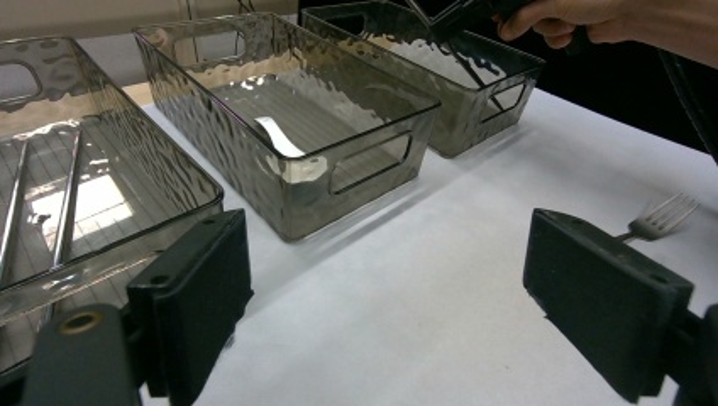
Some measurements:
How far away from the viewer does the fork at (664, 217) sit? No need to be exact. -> ~346mm
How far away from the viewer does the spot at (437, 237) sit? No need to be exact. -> ~292mm
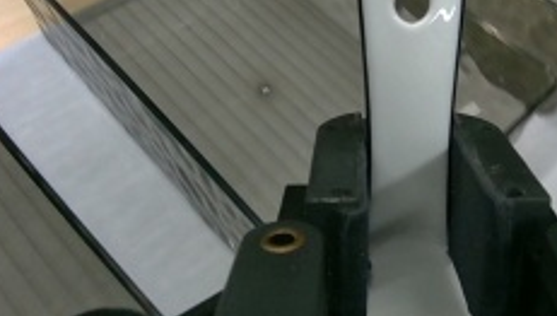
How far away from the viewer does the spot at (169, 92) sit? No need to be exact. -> ~317mm
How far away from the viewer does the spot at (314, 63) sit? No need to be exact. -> ~328mm
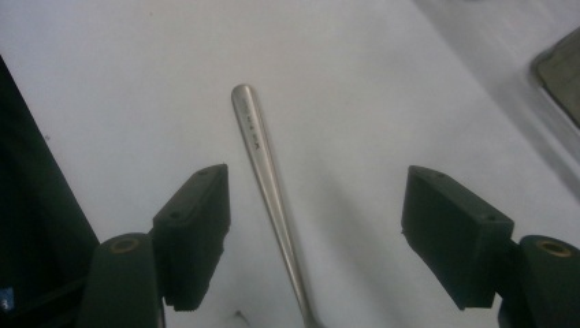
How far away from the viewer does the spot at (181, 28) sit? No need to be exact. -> ~177mm
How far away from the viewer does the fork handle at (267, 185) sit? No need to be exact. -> ~159mm
